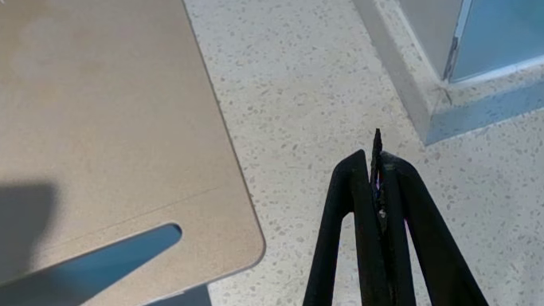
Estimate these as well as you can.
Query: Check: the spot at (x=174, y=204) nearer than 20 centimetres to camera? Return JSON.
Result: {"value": false}
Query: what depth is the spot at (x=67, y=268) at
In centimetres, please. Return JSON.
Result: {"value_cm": 34.3}
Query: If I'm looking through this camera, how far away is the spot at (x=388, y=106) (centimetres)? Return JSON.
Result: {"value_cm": 37.6}
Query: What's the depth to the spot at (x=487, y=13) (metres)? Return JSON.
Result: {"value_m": 0.290}
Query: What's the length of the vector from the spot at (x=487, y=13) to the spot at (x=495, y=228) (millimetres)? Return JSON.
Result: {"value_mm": 136}
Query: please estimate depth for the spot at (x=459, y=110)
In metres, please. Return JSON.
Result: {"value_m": 0.338}
